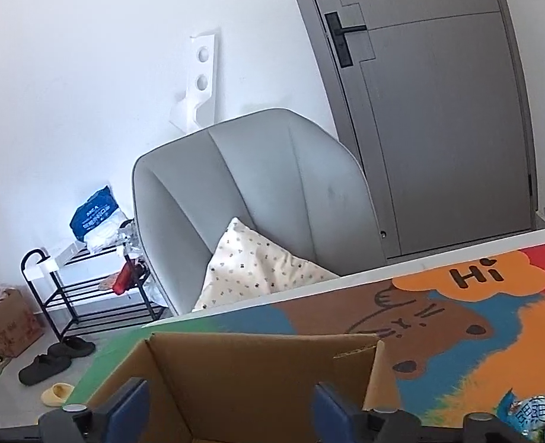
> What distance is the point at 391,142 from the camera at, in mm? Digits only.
1776
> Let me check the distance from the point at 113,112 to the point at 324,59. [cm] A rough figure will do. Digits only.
92
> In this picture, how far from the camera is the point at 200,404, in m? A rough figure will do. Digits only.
0.27
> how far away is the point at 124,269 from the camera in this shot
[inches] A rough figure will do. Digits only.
74
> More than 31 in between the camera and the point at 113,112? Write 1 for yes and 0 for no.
1
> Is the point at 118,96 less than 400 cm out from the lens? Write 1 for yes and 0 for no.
1
